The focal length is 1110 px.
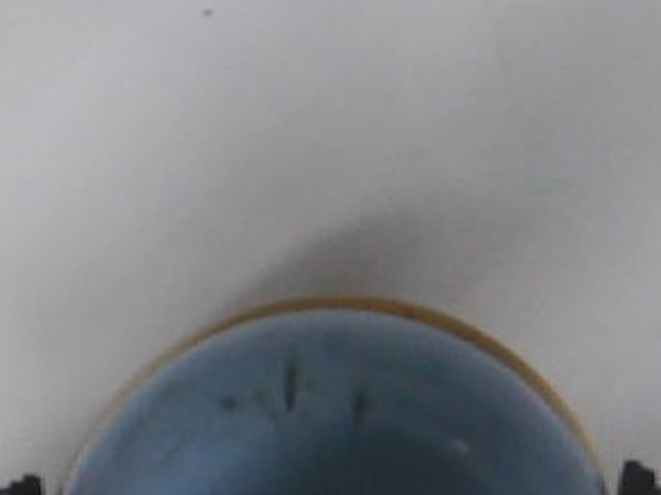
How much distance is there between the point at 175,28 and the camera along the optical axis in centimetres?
18.4

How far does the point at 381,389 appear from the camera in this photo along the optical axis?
97 mm

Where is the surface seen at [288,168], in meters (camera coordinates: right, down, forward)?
(-0.007, -0.013, 0.182)

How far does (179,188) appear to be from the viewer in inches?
7.10

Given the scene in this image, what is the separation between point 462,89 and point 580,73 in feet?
0.066

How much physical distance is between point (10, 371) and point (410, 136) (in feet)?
0.246

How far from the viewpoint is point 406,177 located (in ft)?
0.603

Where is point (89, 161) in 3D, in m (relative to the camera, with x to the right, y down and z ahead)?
(-0.039, -0.014, 0.180)

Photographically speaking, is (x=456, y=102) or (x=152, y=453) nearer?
(x=152, y=453)

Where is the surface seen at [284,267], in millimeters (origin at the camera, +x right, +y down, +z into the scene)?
(-8, 3, 180)

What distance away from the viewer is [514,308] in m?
0.182

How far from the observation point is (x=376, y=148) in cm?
18.4

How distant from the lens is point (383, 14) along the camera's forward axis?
0.616 feet

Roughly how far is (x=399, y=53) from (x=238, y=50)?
2.7 cm

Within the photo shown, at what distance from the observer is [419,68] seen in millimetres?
187

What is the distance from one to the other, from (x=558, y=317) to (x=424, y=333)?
82 millimetres

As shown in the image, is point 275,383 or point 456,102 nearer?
point 275,383

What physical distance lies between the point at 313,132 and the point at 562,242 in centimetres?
4.5

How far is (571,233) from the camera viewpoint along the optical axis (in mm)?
184
